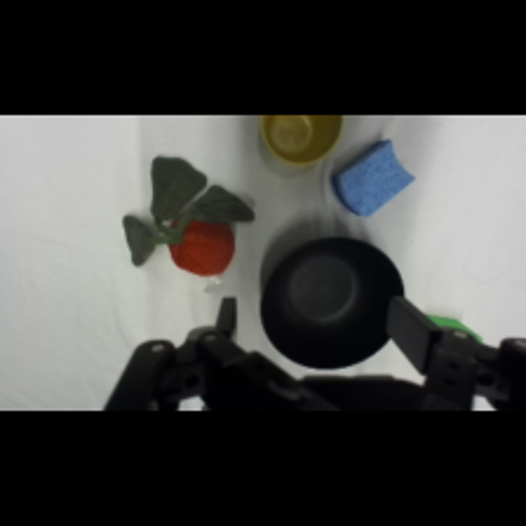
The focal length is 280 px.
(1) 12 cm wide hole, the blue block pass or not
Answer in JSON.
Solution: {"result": true}
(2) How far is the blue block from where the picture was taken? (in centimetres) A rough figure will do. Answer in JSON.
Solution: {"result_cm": 33}
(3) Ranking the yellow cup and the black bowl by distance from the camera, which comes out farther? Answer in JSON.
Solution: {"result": "black bowl"}
